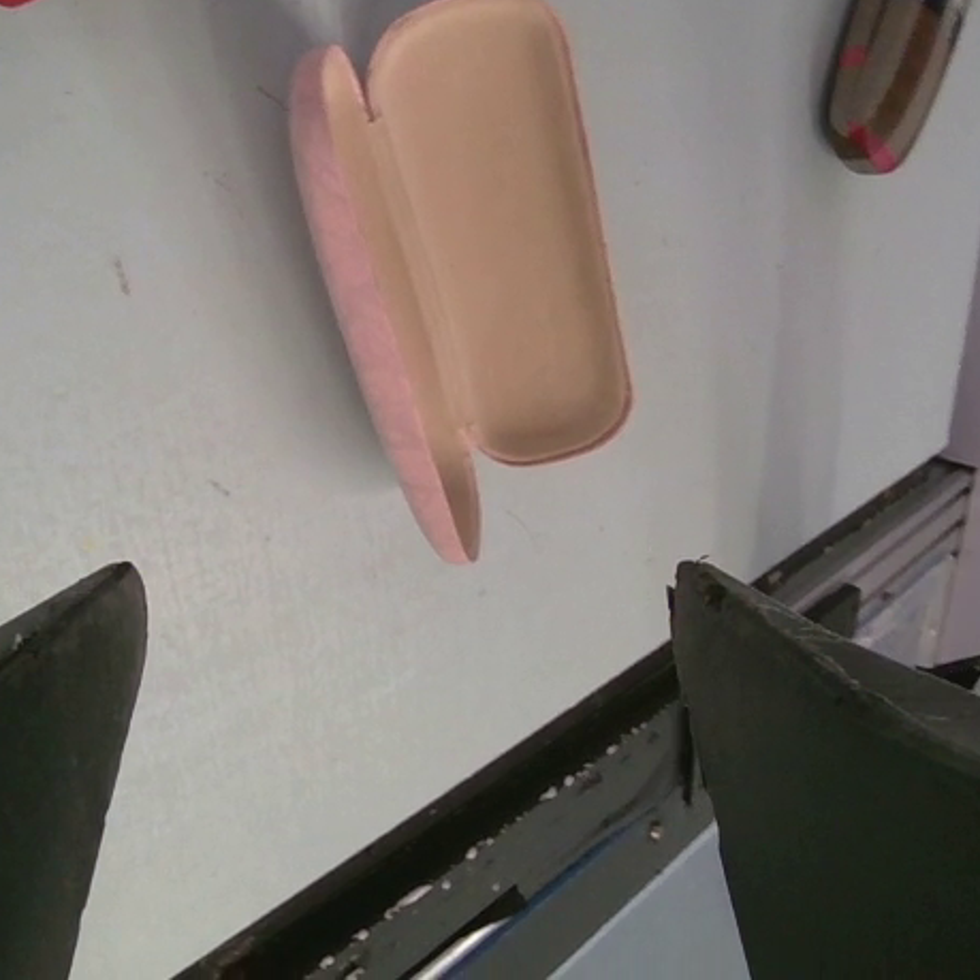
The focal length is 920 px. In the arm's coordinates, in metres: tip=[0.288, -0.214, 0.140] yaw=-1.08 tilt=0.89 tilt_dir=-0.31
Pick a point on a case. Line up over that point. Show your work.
Case: pixel (447, 178)
Going straight down, the gripper lands at: (82, 426)
Offset right in the image ≈ 0.123 m
Offset up in the image ≈ 0.062 m
Image right, in the arm's axes = (cos(yaw), sin(yaw)) = (cos(-1.08), sin(-1.08)) = (0.471, -0.882)
Image up, in the arm's axes = (-sin(yaw), cos(yaw)) = (0.882, 0.471)
Move = offset right * image right + offset up * image up = 0.123 * (0.471, -0.882) + 0.062 * (0.882, 0.471) = (0.113, -0.079) m
New position = tip + move = (0.288, -0.214) + (0.113, -0.079) = (0.401, -0.293) m
Distance to move = sqrt(0.113^2 + (-0.079)^2) = 0.138 m
Lined up already (within 0.02 m)? 0.138 >= 0.02, so no
